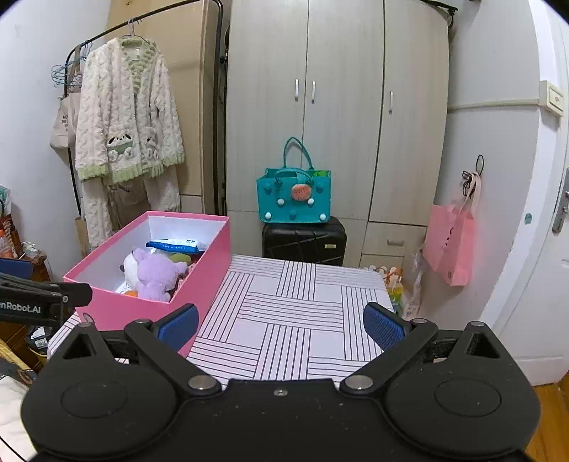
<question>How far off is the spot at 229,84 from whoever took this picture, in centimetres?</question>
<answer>Somewhere near 101.2 cm.</answer>
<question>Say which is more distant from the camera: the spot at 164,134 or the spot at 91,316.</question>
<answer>My answer is the spot at 164,134.</answer>
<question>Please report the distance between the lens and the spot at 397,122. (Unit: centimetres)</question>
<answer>Its depth is about 103.3 cm.</answer>
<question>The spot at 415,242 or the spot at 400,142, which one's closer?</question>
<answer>Looks like the spot at 400,142.</answer>
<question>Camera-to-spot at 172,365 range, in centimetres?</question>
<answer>That's 6.1 cm.</answer>
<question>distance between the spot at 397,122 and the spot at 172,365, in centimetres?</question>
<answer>That's roughly 127.6 cm.</answer>
